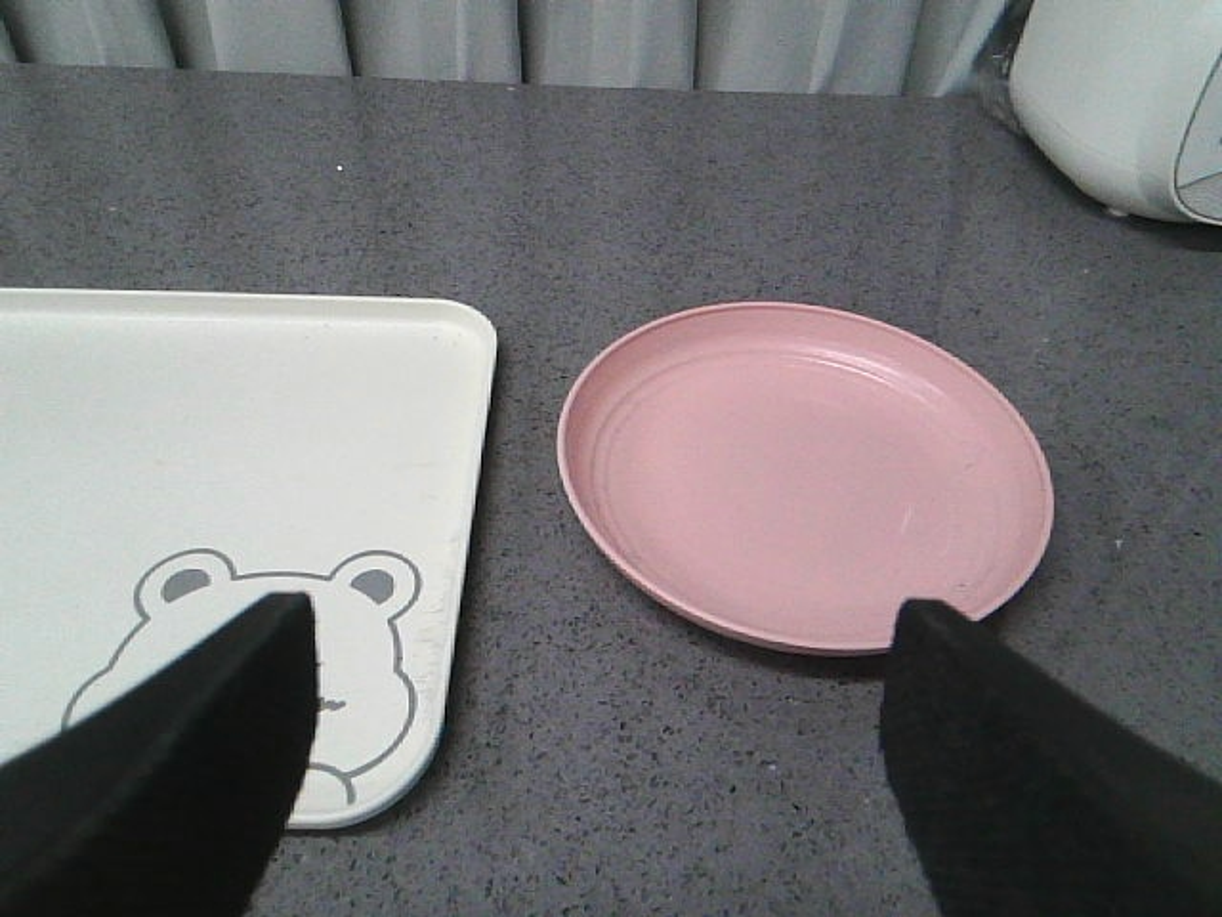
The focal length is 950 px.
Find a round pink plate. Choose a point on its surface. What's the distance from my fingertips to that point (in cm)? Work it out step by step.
Where the fingertips would meet: pixel (610, 668), depth ≈ 12.0 cm
Round pink plate: pixel (791, 469), depth ≈ 41.2 cm
Forward = object depth - fingertip depth = 41.2 - 12.0 = 29.2 cm
Right of the fingertips ≈ 7.9 cm
Down from the fingertips ≈ -1.4 cm
Distance = √(forward² + right² + down²) = √(29.2² + 7.9² + (-1.4)²) = 30.3 cm
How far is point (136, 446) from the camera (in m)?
0.41
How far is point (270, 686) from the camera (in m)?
0.10
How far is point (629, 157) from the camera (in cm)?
63.4
